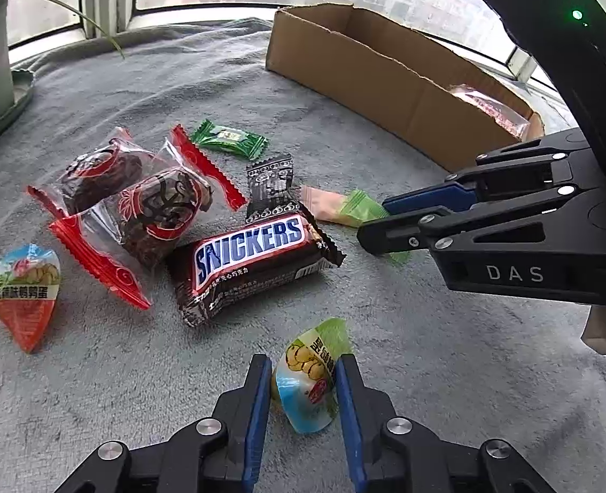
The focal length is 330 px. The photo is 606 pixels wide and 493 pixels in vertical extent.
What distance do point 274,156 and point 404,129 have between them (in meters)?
0.115

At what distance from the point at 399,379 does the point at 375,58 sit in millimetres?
220

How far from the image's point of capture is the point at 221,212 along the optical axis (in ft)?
0.558

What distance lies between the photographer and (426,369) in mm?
142

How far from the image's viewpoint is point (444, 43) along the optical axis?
524 millimetres

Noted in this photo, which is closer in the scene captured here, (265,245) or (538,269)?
(538,269)

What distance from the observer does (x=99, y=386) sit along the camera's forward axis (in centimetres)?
10.5

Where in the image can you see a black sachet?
[272, 183]

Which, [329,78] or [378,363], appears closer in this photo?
[378,363]

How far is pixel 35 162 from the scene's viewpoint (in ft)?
0.532

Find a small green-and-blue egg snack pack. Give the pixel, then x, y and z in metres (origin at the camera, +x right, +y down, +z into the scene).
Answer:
[307, 384], at (0.001, 0.045, 0.102)

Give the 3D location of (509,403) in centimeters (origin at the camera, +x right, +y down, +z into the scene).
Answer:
(11.3, 8.3, 13.8)

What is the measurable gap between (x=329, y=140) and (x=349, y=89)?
6.2cm

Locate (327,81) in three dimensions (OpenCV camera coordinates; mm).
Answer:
(21, -142, 256)

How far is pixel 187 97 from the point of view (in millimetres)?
225

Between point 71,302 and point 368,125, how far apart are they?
0.244 meters

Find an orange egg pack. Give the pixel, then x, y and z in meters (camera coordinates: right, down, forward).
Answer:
(23,292), at (-0.120, 0.016, 0.102)

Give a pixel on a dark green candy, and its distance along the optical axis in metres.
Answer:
(229, 137), 0.200 metres

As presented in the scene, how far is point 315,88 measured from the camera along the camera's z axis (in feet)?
0.884

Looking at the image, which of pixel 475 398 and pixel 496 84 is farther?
pixel 496 84

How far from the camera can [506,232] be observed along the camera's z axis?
88mm
